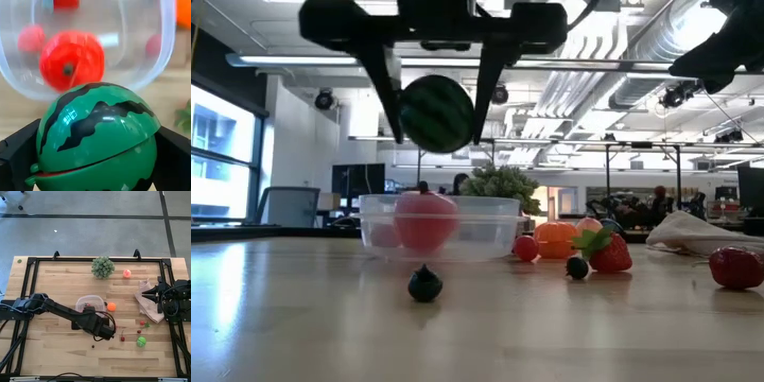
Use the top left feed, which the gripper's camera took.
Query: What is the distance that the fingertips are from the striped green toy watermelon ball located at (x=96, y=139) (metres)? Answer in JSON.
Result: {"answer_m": 0.046}
